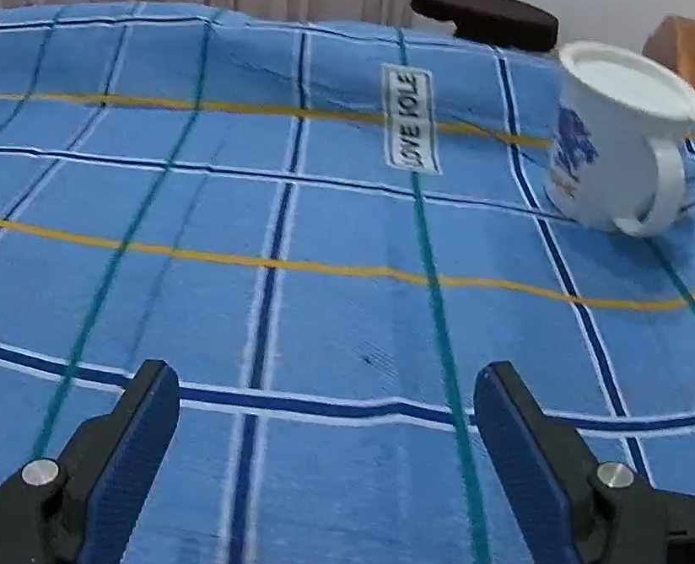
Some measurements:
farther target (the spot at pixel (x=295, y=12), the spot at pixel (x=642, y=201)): spot at pixel (x=295, y=12)
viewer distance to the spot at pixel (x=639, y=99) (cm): 24.4
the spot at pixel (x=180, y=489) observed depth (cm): 15.3
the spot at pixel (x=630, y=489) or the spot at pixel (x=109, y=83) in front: spot at pixel (x=630, y=489)
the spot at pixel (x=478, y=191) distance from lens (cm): 31.7
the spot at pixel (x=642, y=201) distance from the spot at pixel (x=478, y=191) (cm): 10.5
